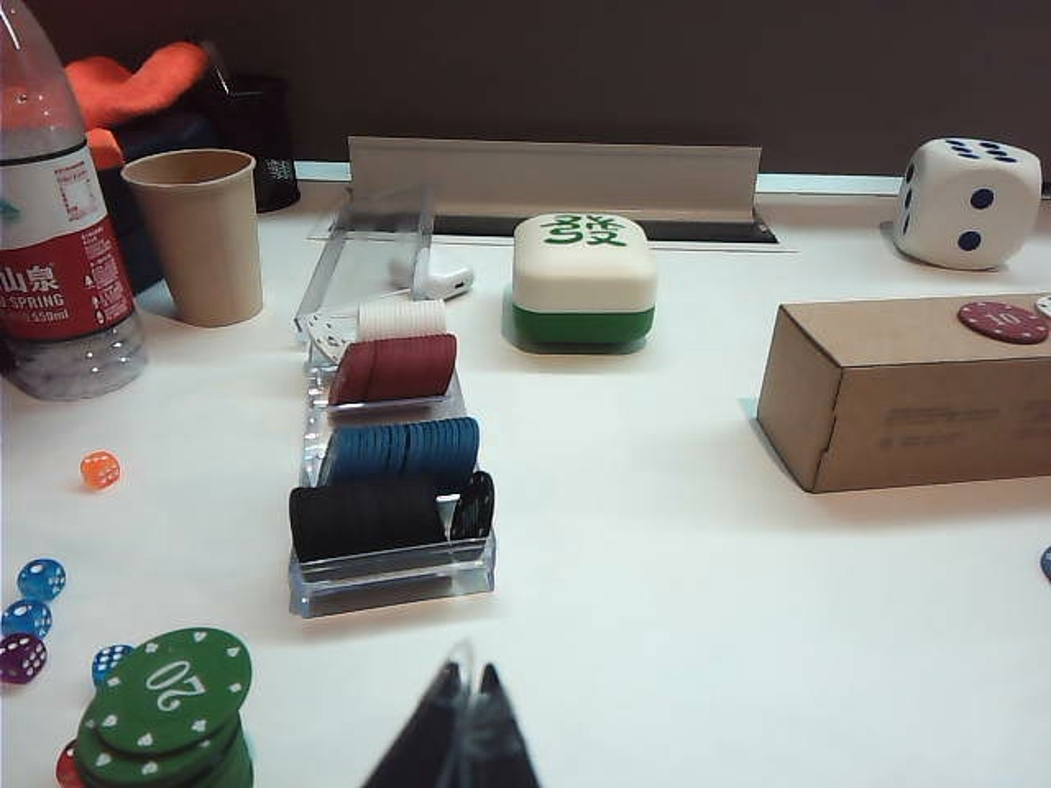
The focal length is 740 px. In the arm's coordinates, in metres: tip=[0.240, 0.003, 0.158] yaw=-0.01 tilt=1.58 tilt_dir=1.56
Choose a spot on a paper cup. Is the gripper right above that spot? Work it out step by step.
Paper cup: pixel (197, 229)
Where the gripper would land: below the picture
Error right in the picture ≈ -0.192 m
Error up in the picture ≈ 0.363 m
Picture right, in the arm's axes = (cos(yaw), sin(yaw)) = (cos(-0.01), sin(-0.01)) = (1.000, -0.010)
Picture up, in the arm's axes = (-sin(yaw), cos(yaw)) = (0.010, 1.000)
Move = error right × picture right + error up × picture up = -0.192 × (1.000, -0.010) + 0.363 × (0.010, 1.000) = (-0.188, 0.365) m
Target = tip + move = (0.240, 0.003) + (-0.188, 0.365) = (0.052, 0.368) m
Distance to move = √((-0.188)² + 0.365²) = 0.411 m
Lined up (within 0.02 m)? 0.411 ≥ 0.02, so no
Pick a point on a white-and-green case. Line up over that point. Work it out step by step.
White-and-green case: pixel (583, 279)
Where the gripper would land: below the picture
Error right in the picture ≈ 0.033 m
Error up in the picture ≈ 0.339 m
Picture right, in the arm's axes = (cos(yaw), sin(yaw)) = (cos(-0.01), sin(-0.01)) = (1.000, -0.010)
Picture up, in the arm's axes = (-sin(yaw), cos(yaw)) = (0.010, 1.000)
Move = error right × picture right + error up × picture up = 0.033 × (1.000, -0.010) + 0.339 × (0.010, 1.000) = (0.036, 0.339) m
Target = tip + move = (0.240, 0.003) + (0.036, 0.339) = (0.276, 0.342) m
Distance to move = √(0.036² + 0.339²) = 0.341 m
Lined up before moving (within 0.02 m)? 0.341 ≥ 0.02, so no
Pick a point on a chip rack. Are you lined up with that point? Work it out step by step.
Chip rack: pixel (393, 476)
Where the gripper would land: below the picture
Error right in the picture ≈ -0.051 m
Error up in the picture ≈ 0.179 m
Picture right, in the arm's axes = (cos(yaw), sin(yaw)) = (cos(-0.01), sin(-0.01)) = (1.000, -0.010)
Picture up, in the arm's axes = (-sin(yaw), cos(yaw)) = (0.010, 1.000)
Move = error right × picture right + error up × picture up = -0.051 × (1.000, -0.010) + 0.179 × (0.010, 1.000) = (-0.049, 0.180) m
Target = tip + move = (0.240, 0.003) + (-0.049, 0.180) = (0.191, 0.183) m
Distance to move = √((-0.049)² + 0.180²) = 0.187 m
Lined up (within 0.02 m)? 0.187 ≥ 0.02, so no
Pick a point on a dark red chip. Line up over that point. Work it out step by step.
Dark red chip: pixel (1002, 320)
Where the gripper would land: below the picture
Error right in the picture ≈ 0.221 m
Error up in the picture ≈ 0.256 m
Picture right, in the arm's axes = (cos(yaw), sin(yaw)) = (cos(-0.01), sin(-0.01)) = (1.000, -0.010)
Picture up, in the arm's axes = (-sin(yaw), cos(yaw)) = (0.010, 1.000)
Move = error right × picture right + error up × picture up = 0.221 × (1.000, -0.010) + 0.256 × (0.010, 1.000) = (0.224, 0.254) m
Target = tip + move = (0.240, 0.003) + (0.224, 0.254) = (0.464, 0.257) m
Distance to move = √(0.224² + 0.254²) = 0.339 m
Lined up before moving (within 0.02 m)? 0.339 ≥ 0.02, so no
